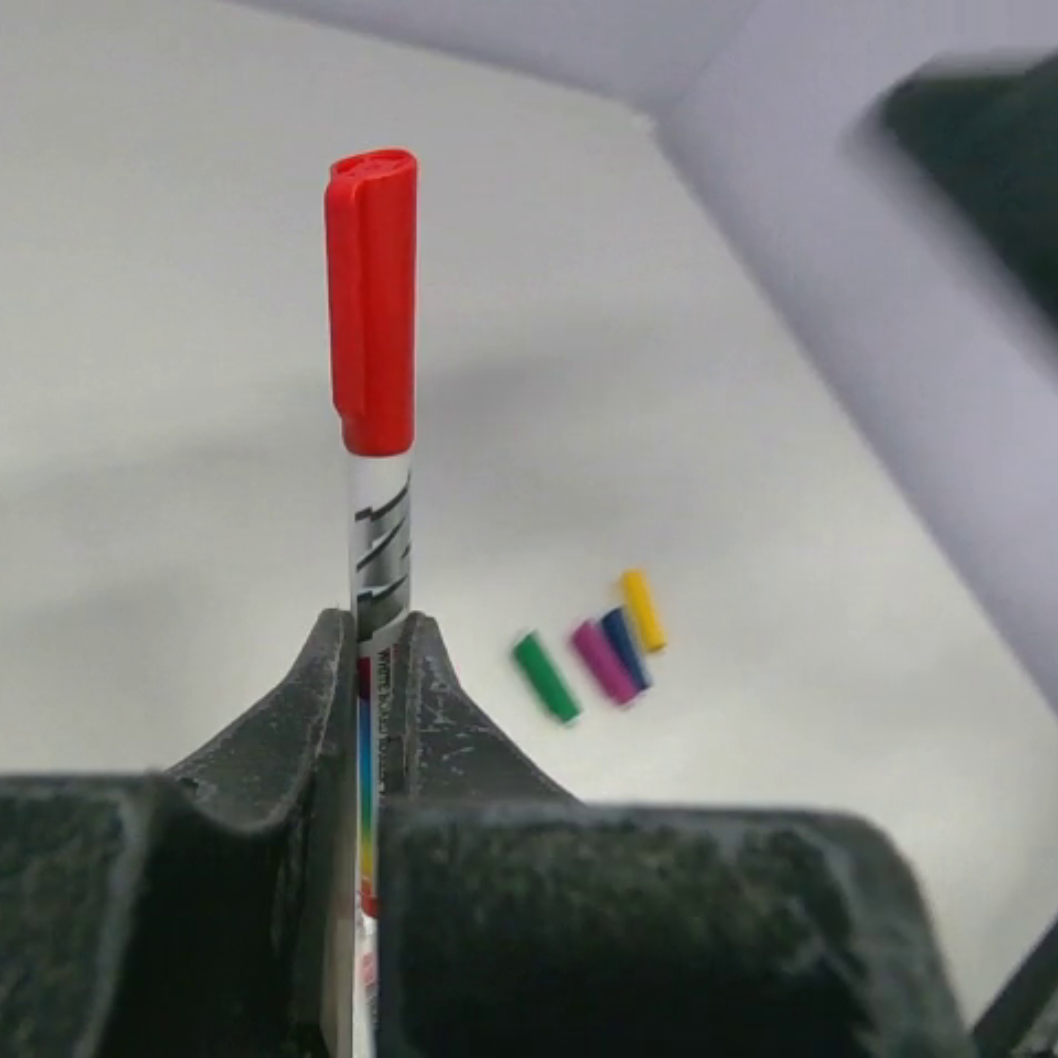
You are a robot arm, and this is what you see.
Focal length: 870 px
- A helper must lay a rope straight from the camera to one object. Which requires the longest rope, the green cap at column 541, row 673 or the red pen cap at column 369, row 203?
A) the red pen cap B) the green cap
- B
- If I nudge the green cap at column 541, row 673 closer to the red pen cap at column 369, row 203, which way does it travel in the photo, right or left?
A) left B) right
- A
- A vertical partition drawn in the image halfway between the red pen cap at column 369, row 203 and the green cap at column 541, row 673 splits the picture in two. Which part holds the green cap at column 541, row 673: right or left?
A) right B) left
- A
